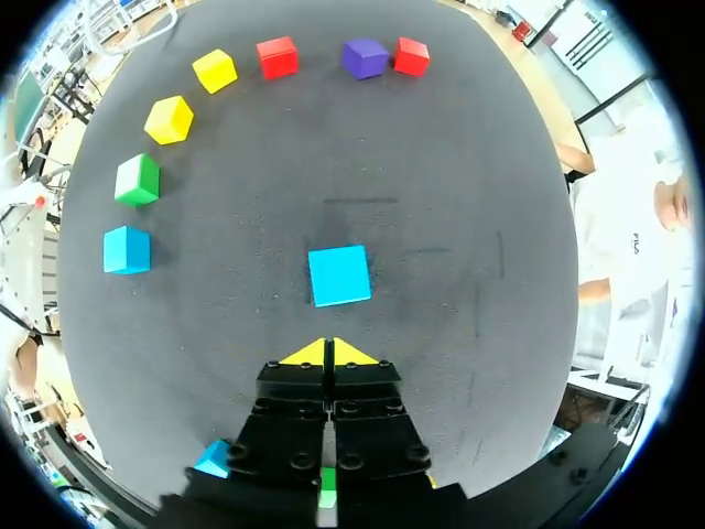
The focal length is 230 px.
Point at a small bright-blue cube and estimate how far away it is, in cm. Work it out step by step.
Position in the image: (338, 269)
Endpoints: (310, 279), (368, 271)
Size in pixels = sqrt((368 - 310)^2 + (279 - 271)^2) = 59 px
Physical size ≈ 3.1 cm
Depth = focal length * physical size / size in pixels = 230 * 3.1 / 59 = 12.1 cm
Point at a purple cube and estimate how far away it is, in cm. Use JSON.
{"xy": [366, 57], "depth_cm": 14.2}
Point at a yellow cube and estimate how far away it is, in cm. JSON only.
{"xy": [167, 126], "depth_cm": 12.5}
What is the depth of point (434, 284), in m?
0.15
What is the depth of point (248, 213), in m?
0.15
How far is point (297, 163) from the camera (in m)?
0.15
